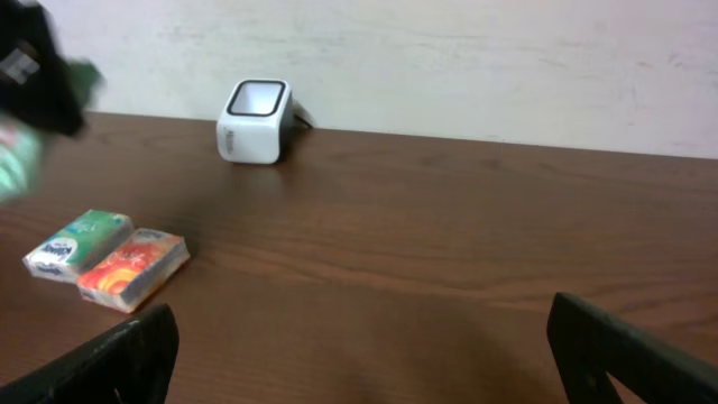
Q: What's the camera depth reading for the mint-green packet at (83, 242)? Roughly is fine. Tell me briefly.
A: The z-distance from the camera to the mint-green packet at (83, 242) is 319 mm.
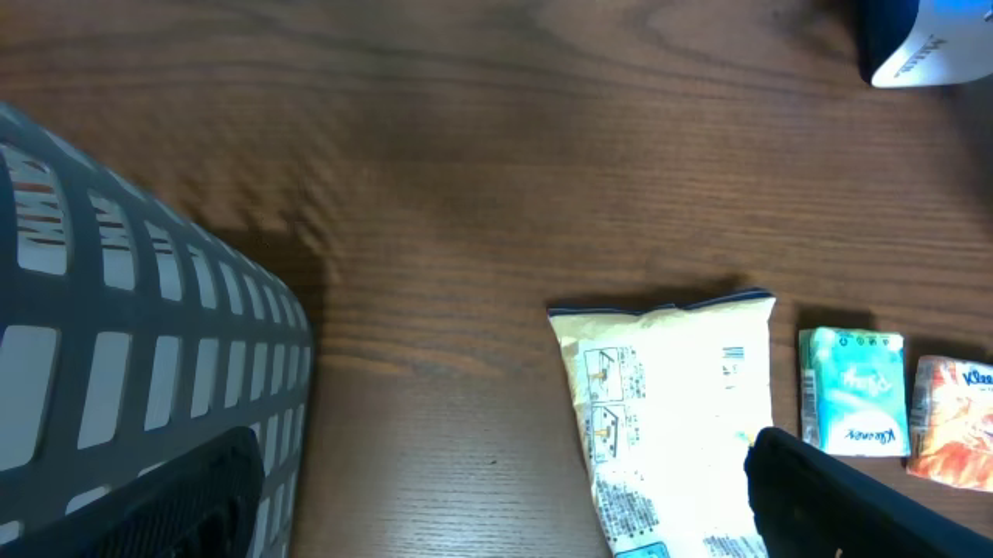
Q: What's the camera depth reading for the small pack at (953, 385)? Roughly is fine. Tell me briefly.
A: The z-distance from the camera to the small pack at (953, 385) is 294 mm.
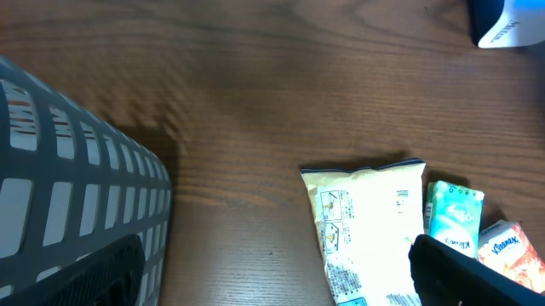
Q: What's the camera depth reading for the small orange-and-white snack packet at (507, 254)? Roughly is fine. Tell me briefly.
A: The z-distance from the camera to the small orange-and-white snack packet at (507, 254) is 290 mm.
